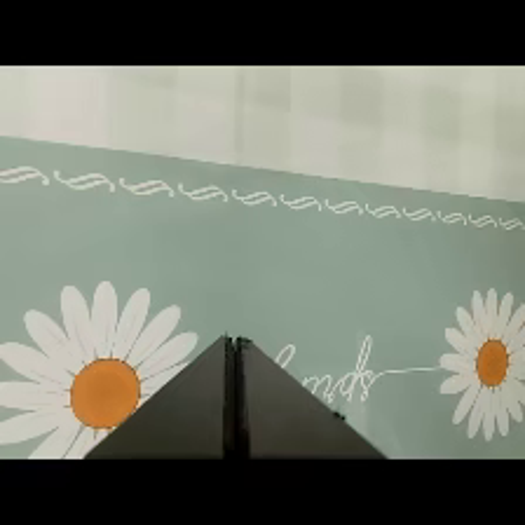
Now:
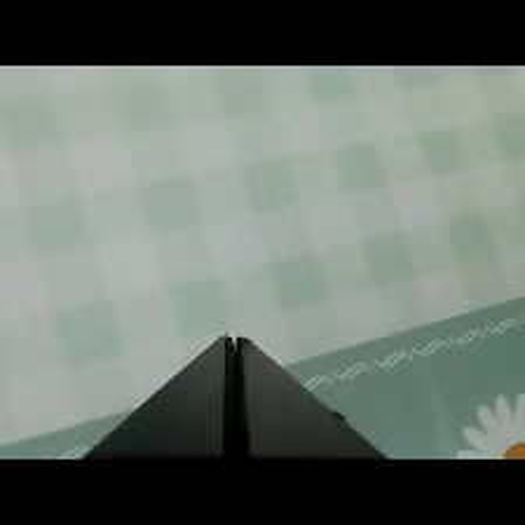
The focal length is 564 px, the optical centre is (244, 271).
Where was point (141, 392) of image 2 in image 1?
[189, 124]
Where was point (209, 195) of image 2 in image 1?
out of view
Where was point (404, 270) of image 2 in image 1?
[458, 126]
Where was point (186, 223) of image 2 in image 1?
out of view
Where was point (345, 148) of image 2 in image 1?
out of view
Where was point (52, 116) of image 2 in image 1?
out of view
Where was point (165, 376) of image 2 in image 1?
[218, 119]
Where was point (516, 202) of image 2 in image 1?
out of view
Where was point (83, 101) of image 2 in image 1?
out of view
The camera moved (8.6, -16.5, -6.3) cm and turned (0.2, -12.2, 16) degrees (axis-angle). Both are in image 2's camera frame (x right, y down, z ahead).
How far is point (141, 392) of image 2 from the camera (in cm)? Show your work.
Match in image 1: (189, 124)
Lens distortion: small
With the camera's turn undone = (189, 124) rotated by (-0.2, 12.2, -16) degrees = (270, 131)
Parallax in y = 131 - 392 = -261 px
Pixels from centre = 131 - 271 = -140 px
Depth = (focal length · move down - pixels from centre · move ahead) / parallax = (564 · (-16.5) - (-140) · (-6.3)) / (-261) = (-9306 - 882) / (-261) = -10188 / (-261) = 39.0 cm
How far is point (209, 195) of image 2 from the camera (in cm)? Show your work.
Match in image 1: out of view, so can't triangulate
Depth ≈ 42.6 cm
